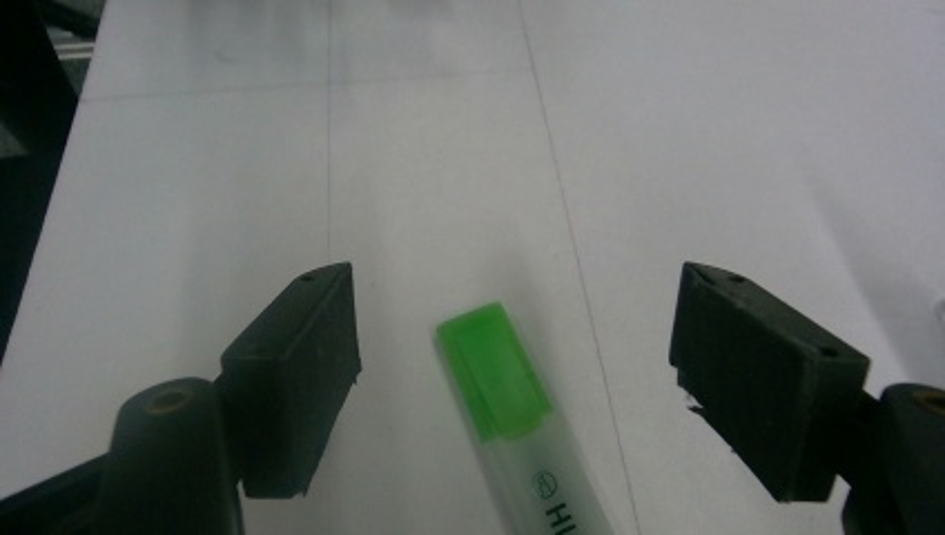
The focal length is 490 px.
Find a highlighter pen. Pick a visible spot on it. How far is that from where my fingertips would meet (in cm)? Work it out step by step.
Where the fingertips would meet: at (510, 295), depth ≈ 11.2 cm
Highlighter pen: at (540, 482), depth ≈ 13.5 cm
Forward = object depth - fingertip depth = 13.5 - 11.2 = 2.3 cm
Right of the fingertips ≈ 1.0 cm
Down from the fingertips ≈ 5.4 cm
Total distance = √(forward² + right² + down²) = √(2.3² + 1.0² + 5.4²) = 6.0 cm
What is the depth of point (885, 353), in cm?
16.8
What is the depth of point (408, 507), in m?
0.14
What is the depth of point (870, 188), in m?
0.20
